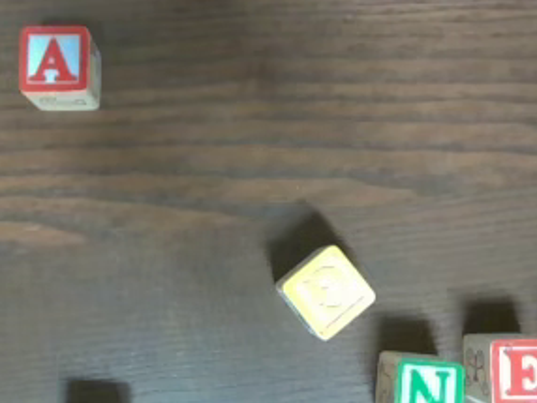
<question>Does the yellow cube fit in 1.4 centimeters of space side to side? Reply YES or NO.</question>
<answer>NO</answer>
